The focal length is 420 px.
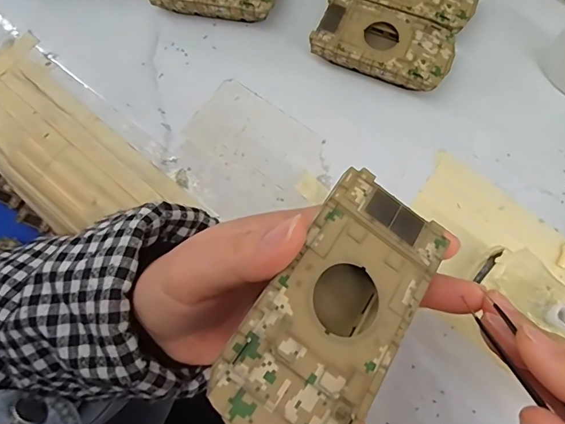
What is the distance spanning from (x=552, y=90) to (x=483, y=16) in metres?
0.078

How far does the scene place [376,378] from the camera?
0.150m

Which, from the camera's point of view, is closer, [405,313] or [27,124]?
[405,313]

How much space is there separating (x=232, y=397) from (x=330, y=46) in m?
0.227

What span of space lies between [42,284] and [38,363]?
41mm

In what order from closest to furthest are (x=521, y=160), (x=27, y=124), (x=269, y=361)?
1. (x=269, y=361)
2. (x=521, y=160)
3. (x=27, y=124)

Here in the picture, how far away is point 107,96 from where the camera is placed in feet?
1.057

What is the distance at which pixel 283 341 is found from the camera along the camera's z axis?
0.477 feet

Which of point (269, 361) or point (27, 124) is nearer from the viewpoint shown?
point (269, 361)

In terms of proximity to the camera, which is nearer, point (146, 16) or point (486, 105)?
point (486, 105)

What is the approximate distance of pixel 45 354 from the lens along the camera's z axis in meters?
0.230

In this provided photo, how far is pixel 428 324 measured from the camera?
26.0 cm

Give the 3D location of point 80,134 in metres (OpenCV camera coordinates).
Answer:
(-0.142, -0.058, 0.312)

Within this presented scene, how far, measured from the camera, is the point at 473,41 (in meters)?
0.295

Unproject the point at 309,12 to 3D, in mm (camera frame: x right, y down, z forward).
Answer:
(22, -160, 317)

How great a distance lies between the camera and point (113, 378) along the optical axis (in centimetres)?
20.5

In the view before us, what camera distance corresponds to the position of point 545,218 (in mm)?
265

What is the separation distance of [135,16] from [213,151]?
0.452ft

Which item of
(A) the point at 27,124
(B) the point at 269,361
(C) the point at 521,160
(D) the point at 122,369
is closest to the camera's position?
(B) the point at 269,361

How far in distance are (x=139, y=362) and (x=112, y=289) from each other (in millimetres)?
34

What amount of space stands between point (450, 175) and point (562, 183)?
0.249 ft

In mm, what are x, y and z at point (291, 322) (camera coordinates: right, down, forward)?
(4, 36, 148)

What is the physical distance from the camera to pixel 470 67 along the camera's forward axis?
292 millimetres
